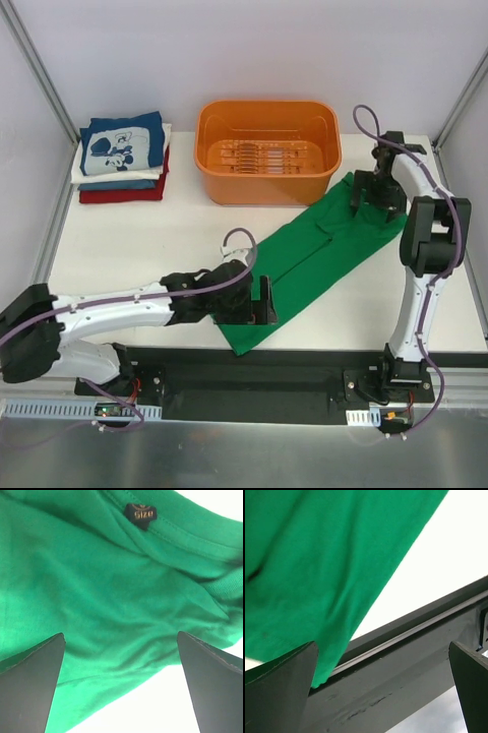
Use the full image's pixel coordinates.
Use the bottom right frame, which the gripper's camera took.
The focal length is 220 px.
(1) How much does the wrist need to advance for the fingertips to be even with the dark rail near (x=429, y=629)?
Solution: ~9.0 cm
(2) Quick one: lateral offset from the jaws to the dark rail near (x=429, y=629)?
Solution: right 5.8 cm
